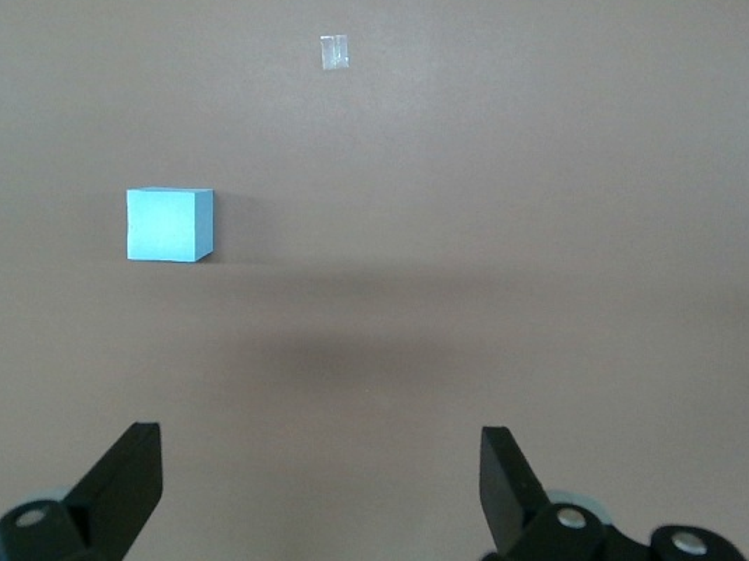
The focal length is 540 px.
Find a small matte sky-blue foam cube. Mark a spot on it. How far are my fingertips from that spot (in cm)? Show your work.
Where the fingertips would meet: at (323, 436), depth ≈ 16.4 cm
Small matte sky-blue foam cube: at (171, 218), depth ≈ 47.1 cm
Ahead = object depth - fingertip depth = 47.1 - 16.4 = 30.7 cm
Right of the fingertips ≈ -15.1 cm
Down from the fingertips ≈ -7.3 cm
Straight-line distance = √(ahead² + right² + down²) = √(30.7² + (-15.1)² + (-7.3)²) = 35.0 cm
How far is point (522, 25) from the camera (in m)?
0.492
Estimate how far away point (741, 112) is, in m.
0.503
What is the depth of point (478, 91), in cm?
50.3
